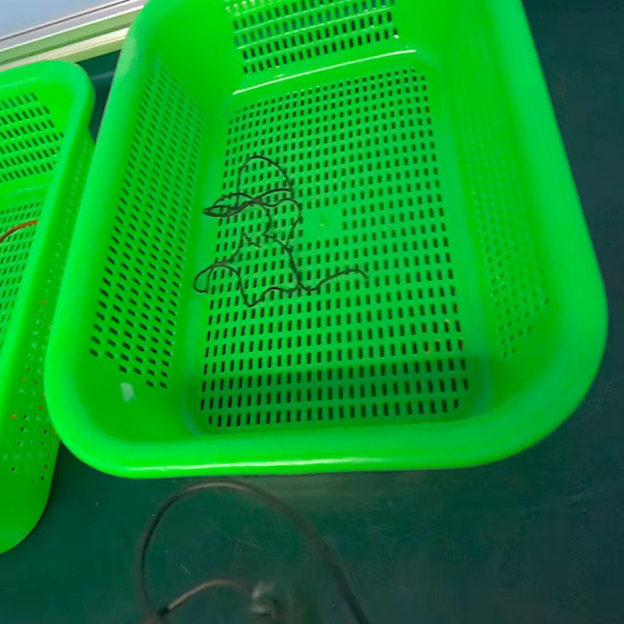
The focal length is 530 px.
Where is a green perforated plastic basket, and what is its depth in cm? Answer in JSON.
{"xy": [332, 299], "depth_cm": 36.2}
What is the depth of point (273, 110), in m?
0.468
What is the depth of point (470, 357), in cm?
31.5
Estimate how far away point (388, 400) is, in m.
0.319
